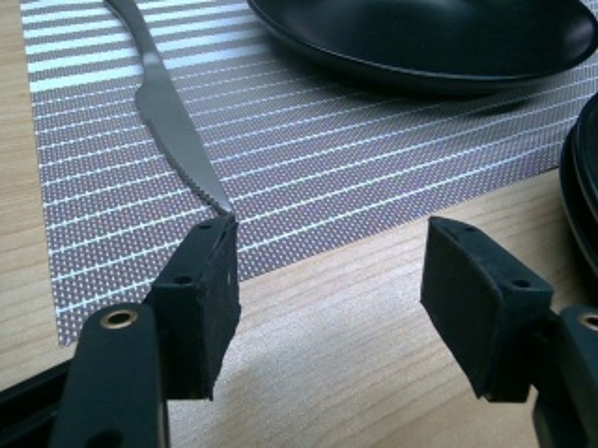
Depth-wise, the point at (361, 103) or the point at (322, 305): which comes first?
point at (322, 305)

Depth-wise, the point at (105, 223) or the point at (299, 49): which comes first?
point at (105, 223)

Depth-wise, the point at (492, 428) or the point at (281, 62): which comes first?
point at (492, 428)

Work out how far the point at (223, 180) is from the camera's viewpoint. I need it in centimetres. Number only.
16.9

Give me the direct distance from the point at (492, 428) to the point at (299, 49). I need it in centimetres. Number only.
18.4

